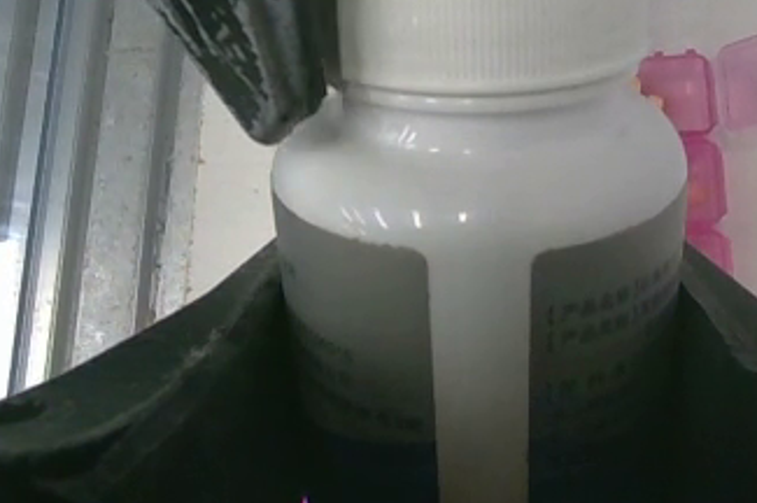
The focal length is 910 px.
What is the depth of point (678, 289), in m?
0.114
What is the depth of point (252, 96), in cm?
9.2
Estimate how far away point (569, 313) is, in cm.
9.5
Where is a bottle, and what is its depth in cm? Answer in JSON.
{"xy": [469, 271], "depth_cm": 9.2}
